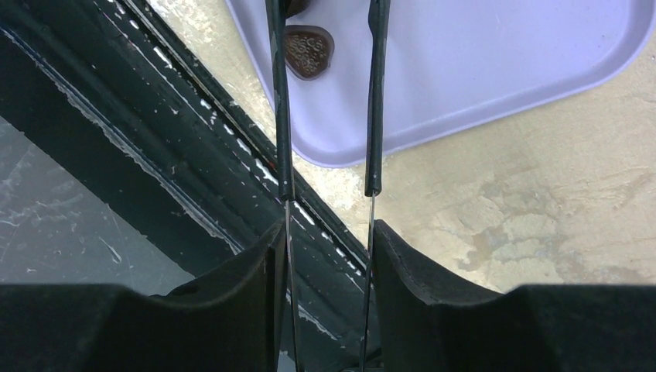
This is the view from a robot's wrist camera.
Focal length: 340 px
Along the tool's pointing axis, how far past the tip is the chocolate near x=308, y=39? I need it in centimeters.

10 centimeters.

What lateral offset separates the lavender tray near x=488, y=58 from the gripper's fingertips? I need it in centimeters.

Right: 10 centimeters.

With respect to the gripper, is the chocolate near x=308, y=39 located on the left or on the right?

Left.

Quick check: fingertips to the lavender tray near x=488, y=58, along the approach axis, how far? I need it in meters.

0.11 meters.

